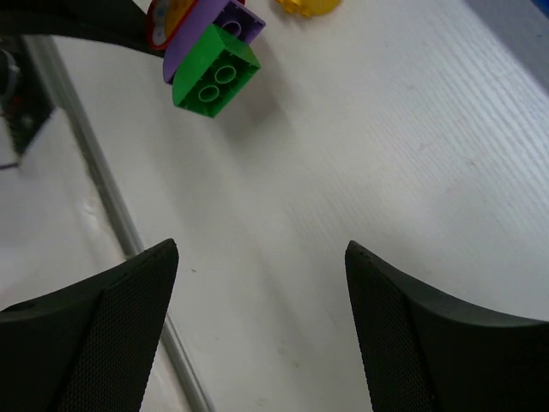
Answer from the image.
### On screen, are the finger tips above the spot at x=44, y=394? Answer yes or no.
Yes.

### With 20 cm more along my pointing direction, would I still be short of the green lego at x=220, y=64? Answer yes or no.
No.

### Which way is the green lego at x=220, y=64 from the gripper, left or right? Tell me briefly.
With respect to the fingers, the green lego at x=220, y=64 is located on the left.

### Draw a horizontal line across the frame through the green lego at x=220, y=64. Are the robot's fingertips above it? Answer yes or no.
No.

